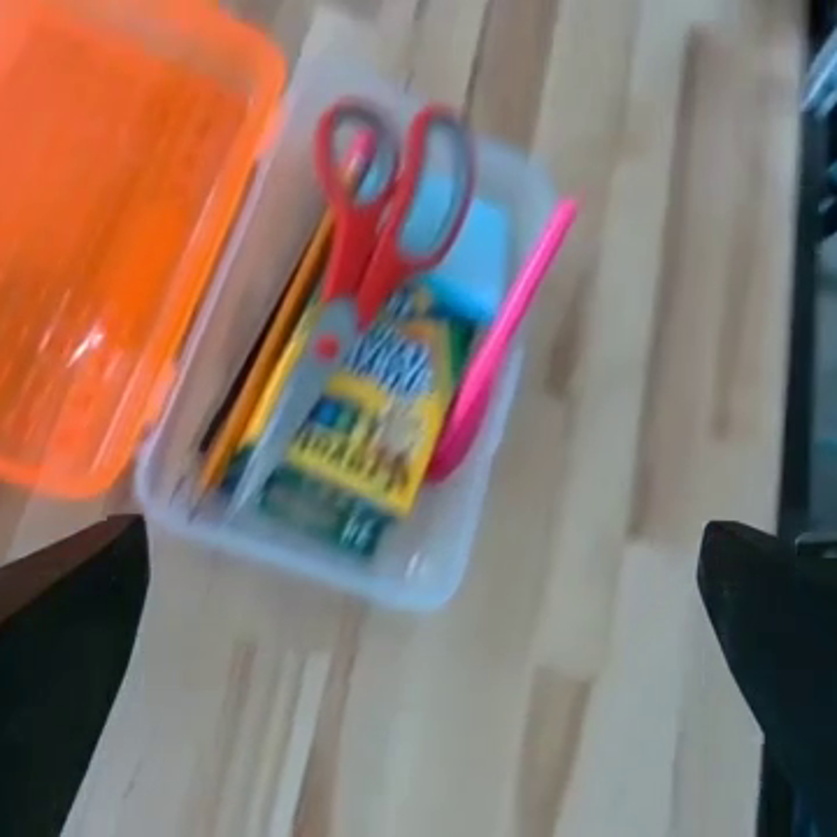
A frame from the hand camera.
- Sideways distance, fingertips to the red-handled scissors at 387,180? Use a full sentence.
- Lining my fingers up with the red-handled scissors at 387,180 takes a sideways move of 0.5 centimetres left.
- How far apart sideways are the gripper tips and the crayon pack at 373,428, and in what direction? Use a full sentence.
- To line the gripper up with the crayon pack at 373,428, it needs to move 1.0 centimetres left.
- For the next grasp on the pencil at 256,368, shift left or shift right? Use a full sentence.
- The side of the gripper that the pencil at 256,368 is on is the left.
- find the forward offset of the red-handled scissors at 387,180 from the fingertips along the approach axis
Use a full sentence.
- Along where the gripper points, the separation between its tips and the red-handled scissors at 387,180 is 23.5 centimetres.
- Should you shift left or right to be lined up with the pink-red pen at 501,326? Use a full sentence.
- To reach the pink-red pen at 501,326, the hand has to go right.
